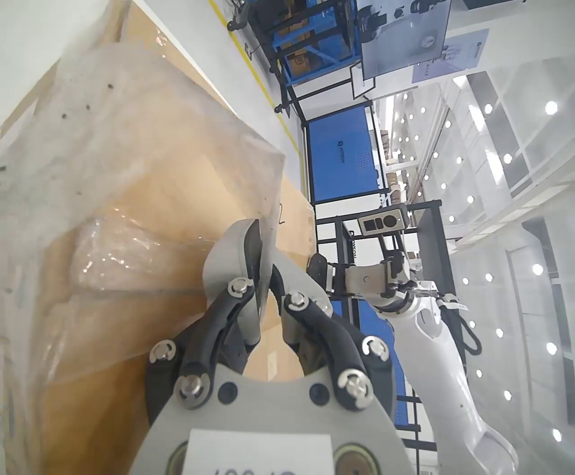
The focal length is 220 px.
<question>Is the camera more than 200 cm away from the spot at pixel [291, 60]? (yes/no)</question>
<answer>yes</answer>
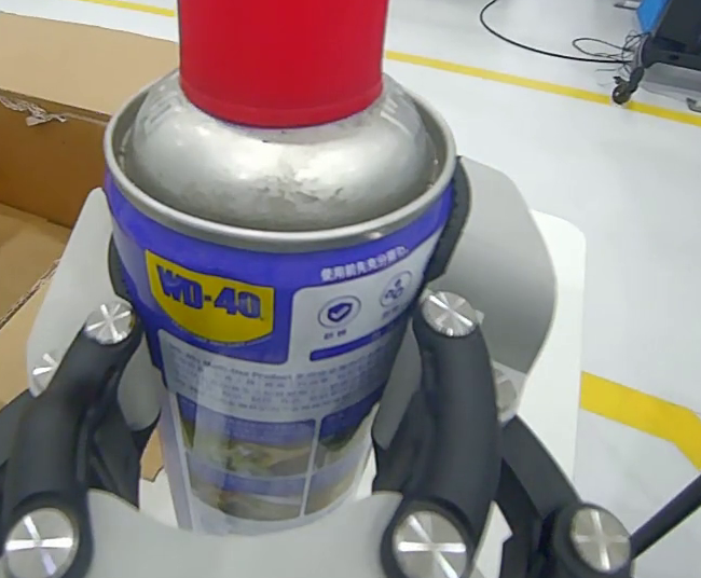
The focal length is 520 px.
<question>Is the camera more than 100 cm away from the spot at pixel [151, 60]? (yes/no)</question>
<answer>no</answer>
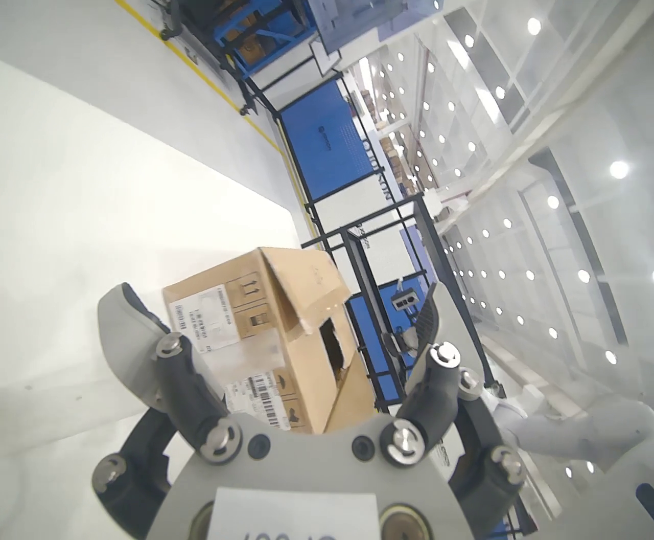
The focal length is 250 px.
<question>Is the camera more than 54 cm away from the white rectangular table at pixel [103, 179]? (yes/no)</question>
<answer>no</answer>
